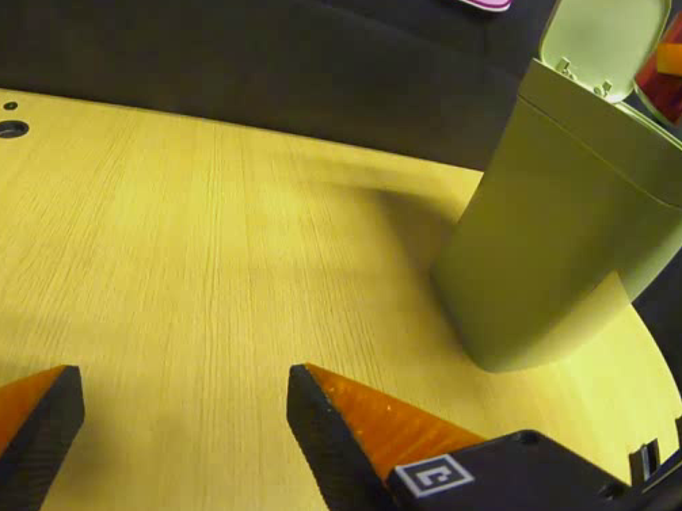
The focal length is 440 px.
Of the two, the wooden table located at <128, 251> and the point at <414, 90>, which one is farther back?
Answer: The point at <414, 90>
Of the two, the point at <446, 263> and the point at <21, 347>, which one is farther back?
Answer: The point at <446, 263>
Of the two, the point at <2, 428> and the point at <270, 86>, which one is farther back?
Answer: The point at <270, 86>
